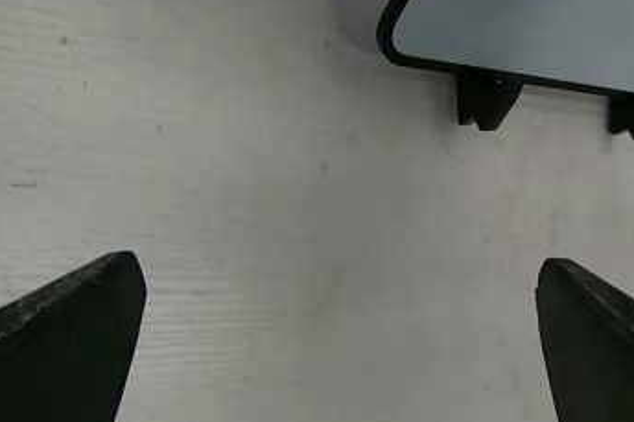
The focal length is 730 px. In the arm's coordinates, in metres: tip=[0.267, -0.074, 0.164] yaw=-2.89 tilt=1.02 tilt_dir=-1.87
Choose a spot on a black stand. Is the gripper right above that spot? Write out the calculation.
Black stand: pixel (487, 96)
Going straight down, the gripper lands at: (83, 215)
Offset right in the image ≈ 0.189 m
Offset up in the image ≈ 0.049 m
Image right, in the arm's axes = (cos(yaw), sin(yaw)) = (cos(-2.89), sin(-2.89)) = (-0.969, -0.249)
Image up, in the arm's axes = (-sin(yaw), cos(yaw)) = (0.249, -0.969)
Move = offset right · image right + offset up · image up = 0.189 · (-0.969, -0.249) + 0.049 · (0.249, -0.969) = (-0.171, -0.095) m
Goal = tip + move = (0.267, -0.074) + (-0.171, -0.095) = (0.096, -0.169) m
Distance to move = √((-0.171)² + (-0.095)²) = 0.196 m
Lined up (within 0.02 m)? 0.196 ≥ 0.02, so no
